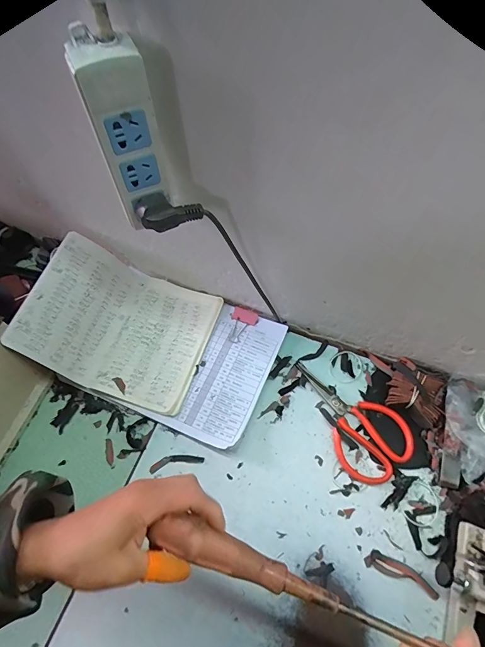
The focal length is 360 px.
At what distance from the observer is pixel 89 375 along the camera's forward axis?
0.54 meters

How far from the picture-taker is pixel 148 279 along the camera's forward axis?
62.1cm

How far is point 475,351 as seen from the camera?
1.500 feet

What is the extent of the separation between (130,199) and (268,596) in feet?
1.55

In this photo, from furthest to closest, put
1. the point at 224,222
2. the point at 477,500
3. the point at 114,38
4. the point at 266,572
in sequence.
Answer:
the point at 477,500, the point at 224,222, the point at 266,572, the point at 114,38

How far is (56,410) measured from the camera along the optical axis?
1.767ft

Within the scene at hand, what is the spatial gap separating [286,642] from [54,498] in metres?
0.31

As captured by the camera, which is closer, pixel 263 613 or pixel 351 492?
pixel 263 613

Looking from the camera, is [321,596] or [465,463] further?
[465,463]

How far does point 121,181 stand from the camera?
34.3cm

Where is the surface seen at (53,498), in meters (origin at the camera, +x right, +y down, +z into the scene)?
(-0.171, 0.158, 0.328)

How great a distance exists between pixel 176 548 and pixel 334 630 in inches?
10.41

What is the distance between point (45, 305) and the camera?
1.619 ft

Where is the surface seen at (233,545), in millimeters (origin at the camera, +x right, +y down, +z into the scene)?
(-7, 179, 294)

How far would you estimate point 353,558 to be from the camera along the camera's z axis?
1.469 feet

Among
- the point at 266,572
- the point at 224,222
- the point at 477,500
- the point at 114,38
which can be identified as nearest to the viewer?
the point at 114,38

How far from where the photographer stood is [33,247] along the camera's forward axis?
645 millimetres

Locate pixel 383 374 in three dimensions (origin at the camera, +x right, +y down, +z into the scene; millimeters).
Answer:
(213, 78, 549)

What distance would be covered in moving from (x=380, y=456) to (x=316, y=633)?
21.8 centimetres

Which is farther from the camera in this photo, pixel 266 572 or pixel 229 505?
pixel 229 505

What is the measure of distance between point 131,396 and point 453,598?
18.48 inches

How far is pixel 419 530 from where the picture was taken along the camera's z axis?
45.9cm

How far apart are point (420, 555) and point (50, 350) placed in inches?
21.50
